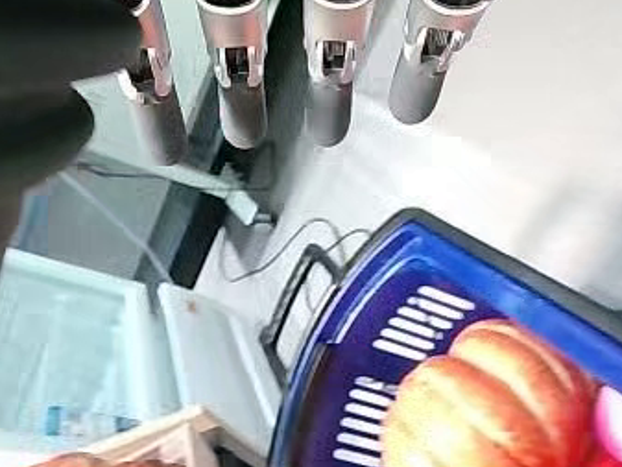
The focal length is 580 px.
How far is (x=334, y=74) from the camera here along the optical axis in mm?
174

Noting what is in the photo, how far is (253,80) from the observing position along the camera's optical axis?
162 mm

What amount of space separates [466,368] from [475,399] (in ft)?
0.119

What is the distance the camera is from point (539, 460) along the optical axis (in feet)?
1.618

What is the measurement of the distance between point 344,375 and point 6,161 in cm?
56.2

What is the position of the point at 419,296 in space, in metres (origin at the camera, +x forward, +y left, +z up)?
(0.567, -0.105, -0.061)

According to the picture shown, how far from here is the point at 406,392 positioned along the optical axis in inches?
20.86

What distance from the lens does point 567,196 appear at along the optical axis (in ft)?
2.868

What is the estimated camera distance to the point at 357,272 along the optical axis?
0.559 metres

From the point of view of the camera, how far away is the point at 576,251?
84.3cm

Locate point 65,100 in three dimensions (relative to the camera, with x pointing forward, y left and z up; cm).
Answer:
(6.5, 2.7, 1.4)

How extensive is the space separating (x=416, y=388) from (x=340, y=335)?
0.308ft

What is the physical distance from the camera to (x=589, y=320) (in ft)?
1.268

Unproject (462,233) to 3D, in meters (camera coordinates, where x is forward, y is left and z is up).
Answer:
(0.517, -0.131, -0.001)

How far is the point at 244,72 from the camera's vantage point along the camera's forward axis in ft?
0.515
